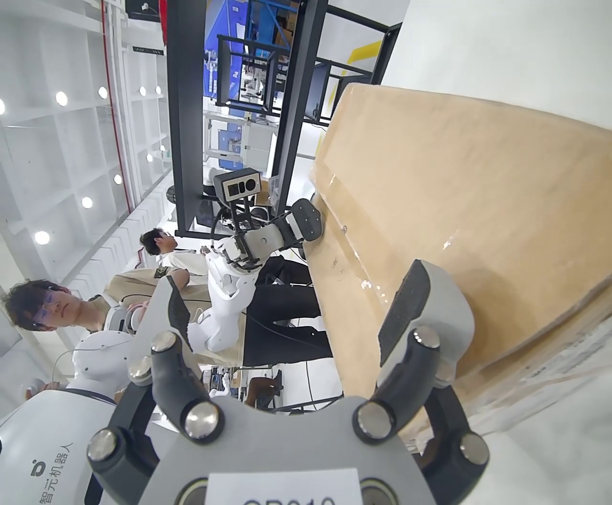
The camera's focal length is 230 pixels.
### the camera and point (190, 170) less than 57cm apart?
No.

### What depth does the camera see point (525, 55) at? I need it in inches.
Point (525, 55) sits about 8.3in away.

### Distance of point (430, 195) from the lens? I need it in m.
0.124m or so.

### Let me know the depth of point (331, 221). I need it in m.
About 0.292m from the camera.

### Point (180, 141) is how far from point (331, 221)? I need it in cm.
Approximately 54.9cm.

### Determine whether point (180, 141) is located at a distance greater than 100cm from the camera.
No.

